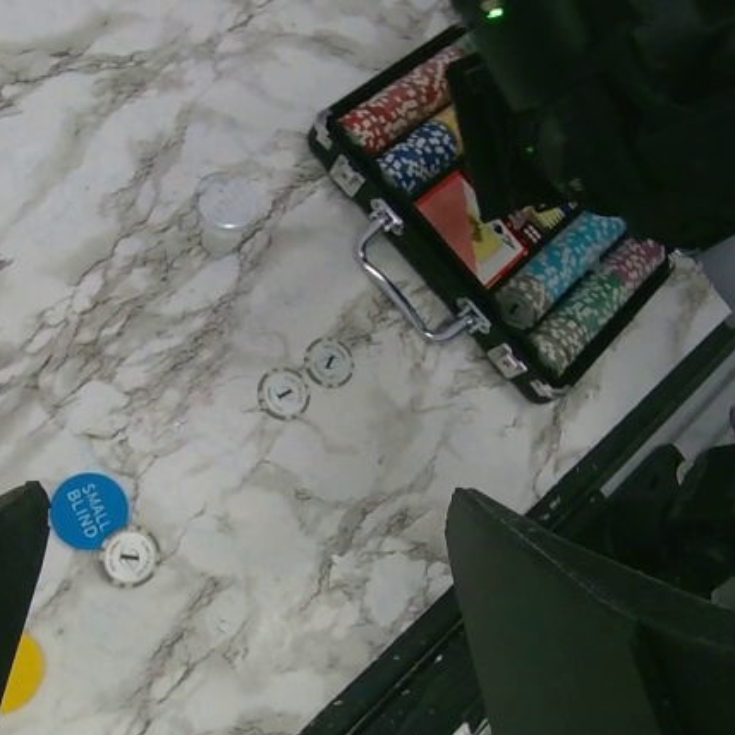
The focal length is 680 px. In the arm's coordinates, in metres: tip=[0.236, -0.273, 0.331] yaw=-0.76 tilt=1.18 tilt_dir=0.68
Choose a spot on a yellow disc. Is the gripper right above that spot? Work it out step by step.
Yellow disc: at (26, 674)
Spot straight below the gripper: (125, 580)
Offset right in the image: about -0.056 m
Offset up in the image: about -0.056 m
Image right, in the arm's axes = (cos(yaw), sin(yaw)) = (cos(-0.76), sin(-0.76)) = (0.725, -0.689)
Image up, in the arm's axes = (-sin(yaw), cos(yaw)) = (0.689, 0.725)
Move = offset right * image right + offset up * image up = -0.056 * (0.725, -0.689) + (-0.056) * (0.689, 0.725) = (-0.079, -0.002) m
New position = tip + move = (0.236, -0.273) + (-0.079, -0.002) = (0.157, -0.275) m
Length of the move = sqrt((-0.079)^2 + (-0.002)^2) = 0.079 m
Lined up (within 0.02 m)? 0.079 >= 0.02, so no
